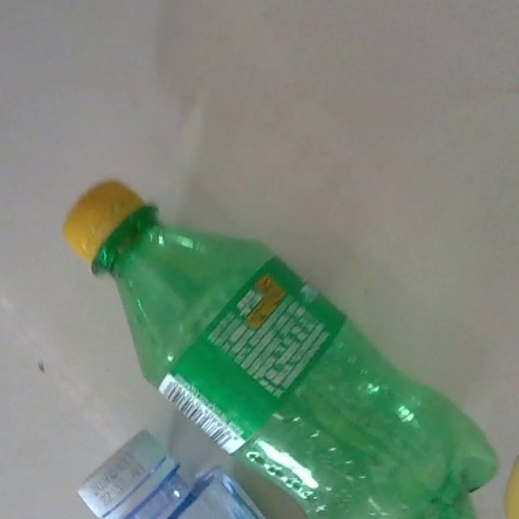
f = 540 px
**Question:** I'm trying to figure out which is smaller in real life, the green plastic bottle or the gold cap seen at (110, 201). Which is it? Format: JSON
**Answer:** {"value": "gold cap"}

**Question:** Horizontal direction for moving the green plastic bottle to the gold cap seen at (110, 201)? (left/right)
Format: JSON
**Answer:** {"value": "left"}

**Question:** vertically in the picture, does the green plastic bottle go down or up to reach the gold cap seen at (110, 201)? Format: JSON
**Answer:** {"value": "up"}

